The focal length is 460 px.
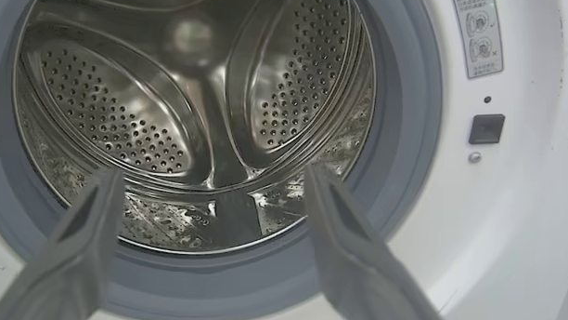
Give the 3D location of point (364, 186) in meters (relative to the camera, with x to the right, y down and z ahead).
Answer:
(0.065, 0.022, 0.395)

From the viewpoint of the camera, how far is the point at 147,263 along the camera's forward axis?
415 mm

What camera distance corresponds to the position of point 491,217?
0.389 m

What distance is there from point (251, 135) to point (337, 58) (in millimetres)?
183

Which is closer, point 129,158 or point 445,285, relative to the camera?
point 445,285

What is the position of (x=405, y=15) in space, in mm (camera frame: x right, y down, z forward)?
(76, -93, 305)

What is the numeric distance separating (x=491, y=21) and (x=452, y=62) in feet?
0.114

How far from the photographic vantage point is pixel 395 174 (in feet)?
1.185

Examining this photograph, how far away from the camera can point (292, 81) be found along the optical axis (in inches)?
29.00

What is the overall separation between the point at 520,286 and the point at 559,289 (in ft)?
0.131

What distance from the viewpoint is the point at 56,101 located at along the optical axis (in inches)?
26.63

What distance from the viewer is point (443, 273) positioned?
0.408m

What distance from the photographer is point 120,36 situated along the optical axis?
64.1 cm

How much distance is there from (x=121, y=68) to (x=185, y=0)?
0.141 m

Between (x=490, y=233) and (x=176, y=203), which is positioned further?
(x=176, y=203)

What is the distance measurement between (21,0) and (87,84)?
17.41 inches

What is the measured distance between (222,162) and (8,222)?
0.459m

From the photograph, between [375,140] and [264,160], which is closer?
[375,140]

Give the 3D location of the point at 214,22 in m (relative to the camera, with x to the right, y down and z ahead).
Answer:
(-0.103, -0.201, 0.664)

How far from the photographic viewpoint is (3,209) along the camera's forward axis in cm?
31.6

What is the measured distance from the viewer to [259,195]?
75.2cm
